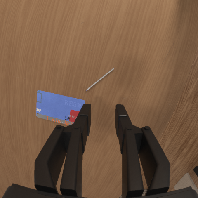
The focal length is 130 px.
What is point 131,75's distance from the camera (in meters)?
0.205

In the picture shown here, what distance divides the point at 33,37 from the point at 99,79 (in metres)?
0.131

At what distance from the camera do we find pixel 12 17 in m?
0.169

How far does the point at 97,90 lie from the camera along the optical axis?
0.705 ft

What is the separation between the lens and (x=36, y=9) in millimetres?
167

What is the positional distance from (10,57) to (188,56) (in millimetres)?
313

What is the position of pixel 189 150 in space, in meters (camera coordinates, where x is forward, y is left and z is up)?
(1.323, -1.121, -0.649)

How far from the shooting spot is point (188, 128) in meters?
1.202

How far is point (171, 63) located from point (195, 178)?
2497 millimetres

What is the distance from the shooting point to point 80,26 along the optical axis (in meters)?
0.180

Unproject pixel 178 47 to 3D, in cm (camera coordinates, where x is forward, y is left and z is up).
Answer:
(18.5, -13.3, 8.7)

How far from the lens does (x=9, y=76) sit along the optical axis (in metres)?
0.206

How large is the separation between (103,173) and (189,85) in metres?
1.161

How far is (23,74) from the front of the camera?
8.09 inches
